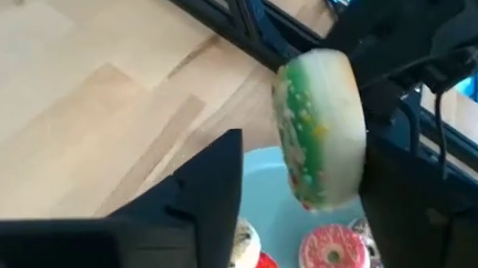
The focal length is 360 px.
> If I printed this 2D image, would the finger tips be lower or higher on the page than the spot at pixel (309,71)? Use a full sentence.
The finger tips are lower in the 2D image.
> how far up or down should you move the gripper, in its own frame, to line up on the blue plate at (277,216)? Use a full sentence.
In the tool frame, the vertical correction needed to align with the blue plate at (277,216) is 139 millimeters down.
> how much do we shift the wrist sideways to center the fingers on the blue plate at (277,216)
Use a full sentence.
The lateral offset of the blue plate at (277,216) from the gripper fingertips is 2 millimeters to the left.
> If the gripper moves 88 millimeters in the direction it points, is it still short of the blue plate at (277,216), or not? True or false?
true
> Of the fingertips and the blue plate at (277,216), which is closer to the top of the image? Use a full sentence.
The fingertips are nearer the top of the image than the blue plate at (277,216).
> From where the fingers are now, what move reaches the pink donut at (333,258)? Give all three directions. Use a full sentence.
The move that takes the tool tip to the pink donut at (333,258), in its own frame, is 37 millimeters to the right, 148 millimeters down and 95 millimeters forward.
